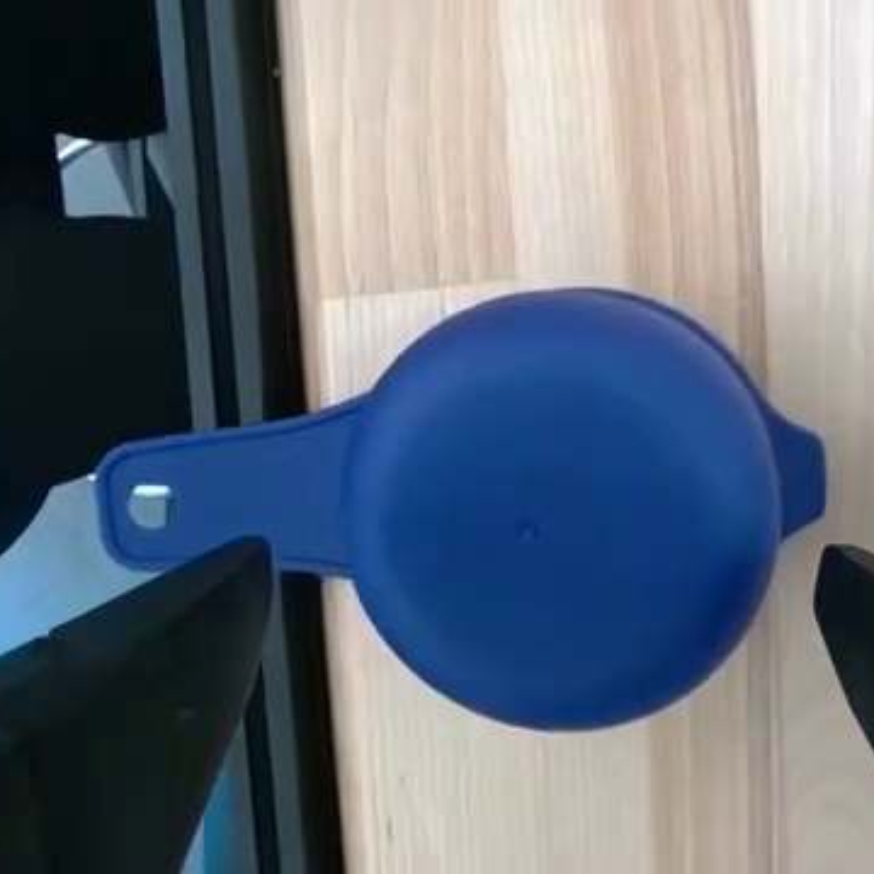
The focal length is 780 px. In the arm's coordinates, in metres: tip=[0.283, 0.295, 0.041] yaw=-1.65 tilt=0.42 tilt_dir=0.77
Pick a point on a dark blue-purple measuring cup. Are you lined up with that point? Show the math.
Dark blue-purple measuring cup: pixel (562, 511)
Going straight down, the gripper lands at: (558, 572)
Offset right in the image ~ 0.000 m
Offset up in the image ~ 0.009 m
Image right, in the arm's axes = (cos(yaw), sin(yaw)) = (cos(-1.65), sin(-1.65)) = (-0.079, -0.997)
Image up, in the arm's axes = (-sin(yaw), cos(yaw)) = (0.997, -0.079)
Move = offset right * image right + offset up * image up = 0.000 * (-0.079, -0.997) + 0.009 * (0.997, -0.079) = (0.009, -0.001) m
Target = tip + move = (0.283, 0.295) + (0.009, -0.001) = (0.292, 0.294) m
Distance to move = sqrt(0.009**2 + (-0.001)**2) = 0.009 m
Lined up (within 0.02 m)? 0.009 < 0.02, so yes
